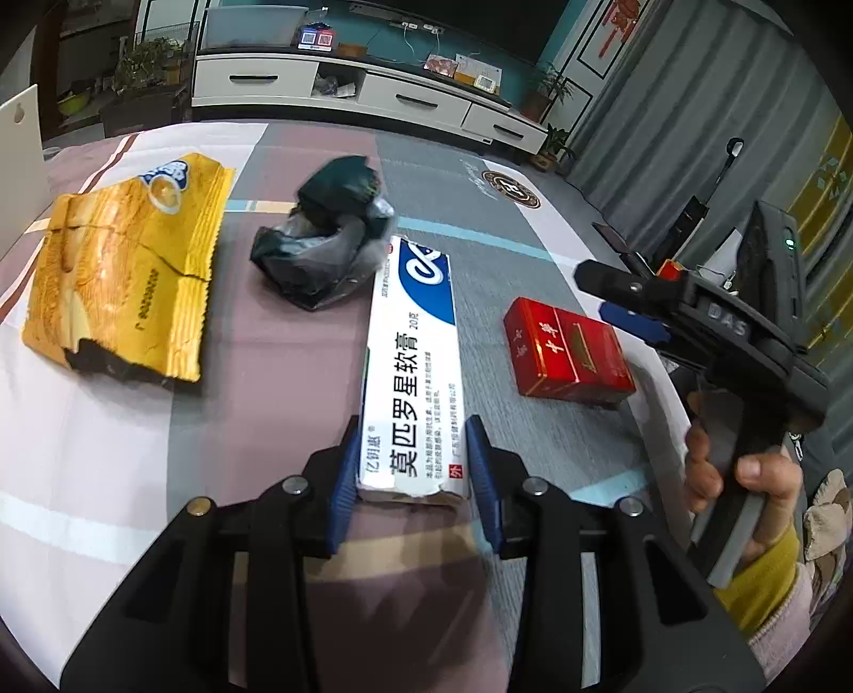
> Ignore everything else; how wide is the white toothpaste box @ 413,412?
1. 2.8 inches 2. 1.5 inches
2
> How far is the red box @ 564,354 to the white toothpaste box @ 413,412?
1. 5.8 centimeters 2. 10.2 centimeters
2
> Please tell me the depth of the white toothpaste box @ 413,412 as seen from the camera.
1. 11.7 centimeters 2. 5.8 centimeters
1
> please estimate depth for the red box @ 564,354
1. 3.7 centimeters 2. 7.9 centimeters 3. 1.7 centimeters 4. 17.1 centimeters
4
